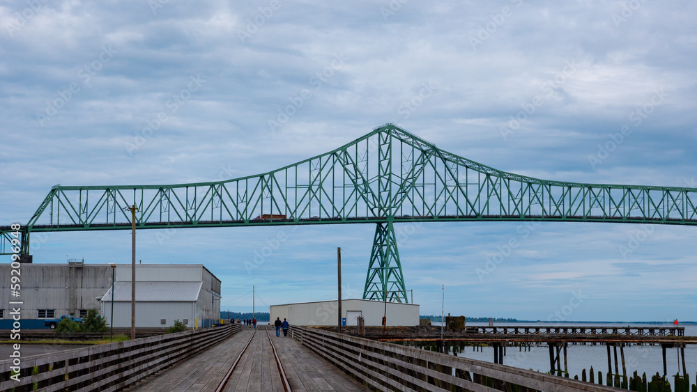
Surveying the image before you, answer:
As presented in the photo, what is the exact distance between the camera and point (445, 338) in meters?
55.8

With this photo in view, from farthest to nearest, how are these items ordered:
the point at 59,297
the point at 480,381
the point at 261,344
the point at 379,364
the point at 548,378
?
the point at 59,297 > the point at 261,344 > the point at 379,364 > the point at 480,381 > the point at 548,378

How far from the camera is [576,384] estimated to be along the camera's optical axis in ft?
21.5

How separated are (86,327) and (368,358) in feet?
143

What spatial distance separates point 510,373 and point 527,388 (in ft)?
1.47

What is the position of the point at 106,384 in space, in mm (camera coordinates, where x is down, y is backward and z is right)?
(4019, -14516, -5153)

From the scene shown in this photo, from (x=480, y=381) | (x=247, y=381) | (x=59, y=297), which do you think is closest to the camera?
(x=480, y=381)

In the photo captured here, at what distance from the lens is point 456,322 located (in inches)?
2606

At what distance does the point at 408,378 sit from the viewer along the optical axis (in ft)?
42.2

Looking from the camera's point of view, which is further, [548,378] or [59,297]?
[59,297]

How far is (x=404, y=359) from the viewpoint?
44.6ft

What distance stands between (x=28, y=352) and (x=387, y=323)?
43.1m

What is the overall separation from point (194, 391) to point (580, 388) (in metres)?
11.5

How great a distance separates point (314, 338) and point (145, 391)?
18.6 m

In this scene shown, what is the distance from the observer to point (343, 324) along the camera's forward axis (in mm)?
70125

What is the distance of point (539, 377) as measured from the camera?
7.22 meters

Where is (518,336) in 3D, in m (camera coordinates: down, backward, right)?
(11.80, -57.16, 14.28)

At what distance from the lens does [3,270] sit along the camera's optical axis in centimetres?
6850

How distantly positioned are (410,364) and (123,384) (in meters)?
7.26

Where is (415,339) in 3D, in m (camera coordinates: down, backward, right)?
(11.13, -52.88, 5.16)

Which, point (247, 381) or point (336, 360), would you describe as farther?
point (336, 360)

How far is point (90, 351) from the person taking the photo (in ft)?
45.0

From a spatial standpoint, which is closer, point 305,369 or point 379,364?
point 379,364
